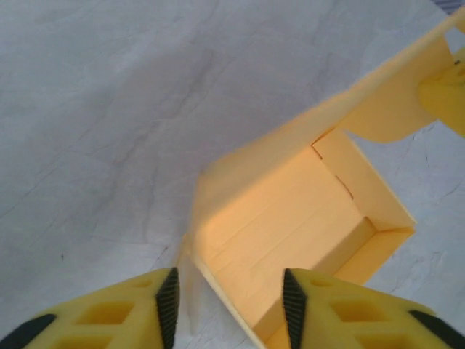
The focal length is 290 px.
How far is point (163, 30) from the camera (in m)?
0.292
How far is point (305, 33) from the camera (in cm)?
32.8
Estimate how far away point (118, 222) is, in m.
0.226
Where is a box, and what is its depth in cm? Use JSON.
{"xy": [294, 200], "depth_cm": 25.9}
